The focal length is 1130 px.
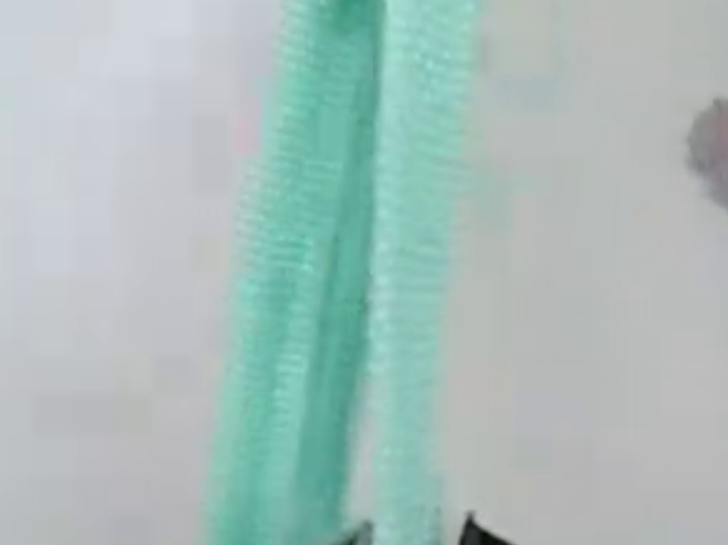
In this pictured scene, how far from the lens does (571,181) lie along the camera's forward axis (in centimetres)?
23.8

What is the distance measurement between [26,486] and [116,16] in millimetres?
132

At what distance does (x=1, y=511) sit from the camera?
0.329 m

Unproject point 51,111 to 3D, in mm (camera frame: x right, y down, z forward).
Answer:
(-80, -41, 305)

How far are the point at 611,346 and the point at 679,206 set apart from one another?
0.034 meters

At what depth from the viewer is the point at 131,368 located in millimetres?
309

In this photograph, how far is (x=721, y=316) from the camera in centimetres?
24.3

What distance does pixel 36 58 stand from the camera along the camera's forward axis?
303 millimetres

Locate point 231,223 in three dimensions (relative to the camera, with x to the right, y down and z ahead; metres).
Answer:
(-0.034, -0.012, 0.294)

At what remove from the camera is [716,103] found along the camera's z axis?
23.0 centimetres

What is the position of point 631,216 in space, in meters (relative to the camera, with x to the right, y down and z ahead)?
(0.057, -0.012, 0.241)

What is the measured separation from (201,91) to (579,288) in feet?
0.360

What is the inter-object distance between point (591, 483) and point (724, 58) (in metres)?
0.095

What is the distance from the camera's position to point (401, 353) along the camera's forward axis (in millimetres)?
129

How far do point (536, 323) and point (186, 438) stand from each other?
110 millimetres

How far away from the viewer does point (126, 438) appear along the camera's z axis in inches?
12.29

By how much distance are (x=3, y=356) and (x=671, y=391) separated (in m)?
0.182

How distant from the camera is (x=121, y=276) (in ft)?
1.005
